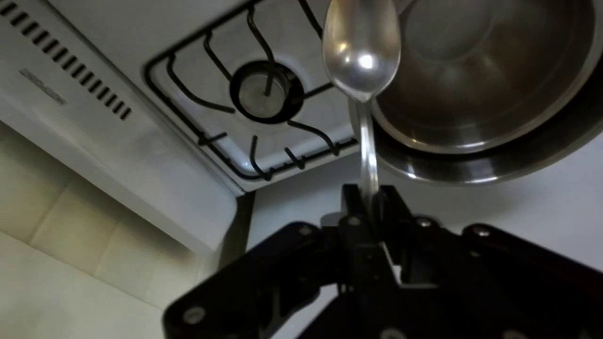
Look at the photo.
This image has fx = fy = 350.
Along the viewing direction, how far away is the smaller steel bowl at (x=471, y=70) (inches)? It's about 13.2 in away.
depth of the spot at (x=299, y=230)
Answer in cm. 11.9 cm or so.
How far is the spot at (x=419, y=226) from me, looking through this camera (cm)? Roughly 12.4 cm.
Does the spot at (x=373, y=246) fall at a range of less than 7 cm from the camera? No.
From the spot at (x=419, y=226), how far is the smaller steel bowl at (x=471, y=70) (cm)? Around 27.0 cm.
